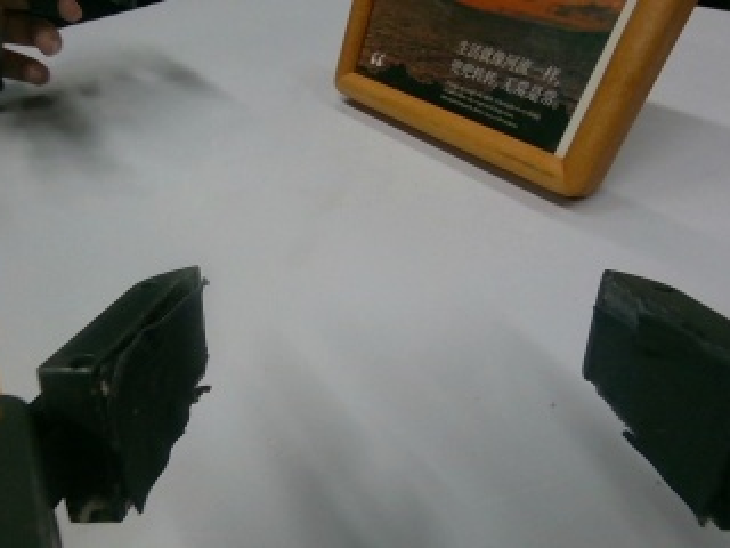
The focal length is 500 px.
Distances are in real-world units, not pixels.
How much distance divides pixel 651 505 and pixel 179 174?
25.2 cm

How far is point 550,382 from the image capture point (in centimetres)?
16.0

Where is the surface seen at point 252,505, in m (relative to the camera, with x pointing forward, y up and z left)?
(0.138, -0.065, 0.032)

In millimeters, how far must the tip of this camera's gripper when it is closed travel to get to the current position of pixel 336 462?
61

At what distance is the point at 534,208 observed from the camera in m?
0.223

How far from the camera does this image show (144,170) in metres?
0.276

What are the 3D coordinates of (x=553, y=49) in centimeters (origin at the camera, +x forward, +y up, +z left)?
(21.3, 9.6, -8.0)

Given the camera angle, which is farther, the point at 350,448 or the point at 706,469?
the point at 350,448

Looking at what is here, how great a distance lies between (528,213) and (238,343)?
135mm

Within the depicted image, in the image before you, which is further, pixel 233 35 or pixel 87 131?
pixel 233 35

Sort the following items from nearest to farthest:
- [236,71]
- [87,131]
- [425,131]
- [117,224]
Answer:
[117,224] → [425,131] → [87,131] → [236,71]

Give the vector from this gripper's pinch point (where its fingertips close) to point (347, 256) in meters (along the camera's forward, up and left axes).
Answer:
(0.098, 0.014, 0.012)

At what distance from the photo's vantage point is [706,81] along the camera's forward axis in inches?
11.64

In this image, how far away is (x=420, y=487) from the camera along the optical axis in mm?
139

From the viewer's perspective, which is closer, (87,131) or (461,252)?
(461,252)

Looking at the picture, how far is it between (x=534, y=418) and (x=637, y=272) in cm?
7.9

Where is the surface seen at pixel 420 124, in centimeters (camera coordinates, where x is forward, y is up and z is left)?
(26.3, 7.9, -2.9)

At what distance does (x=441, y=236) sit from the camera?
8.47 inches

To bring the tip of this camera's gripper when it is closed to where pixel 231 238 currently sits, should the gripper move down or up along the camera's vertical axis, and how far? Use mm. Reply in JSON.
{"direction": "up", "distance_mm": 23}

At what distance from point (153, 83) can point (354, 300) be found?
27.9 cm

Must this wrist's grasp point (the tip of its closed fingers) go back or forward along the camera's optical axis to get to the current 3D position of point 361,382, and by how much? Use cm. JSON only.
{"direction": "forward", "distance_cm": 5.3}

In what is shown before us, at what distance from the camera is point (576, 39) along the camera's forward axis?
0.206 metres

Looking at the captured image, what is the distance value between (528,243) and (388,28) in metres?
0.152

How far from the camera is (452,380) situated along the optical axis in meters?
0.163

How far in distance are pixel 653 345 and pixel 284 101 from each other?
293mm

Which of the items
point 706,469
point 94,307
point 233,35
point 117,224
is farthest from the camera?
point 233,35

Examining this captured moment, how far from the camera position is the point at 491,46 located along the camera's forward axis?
23.3cm
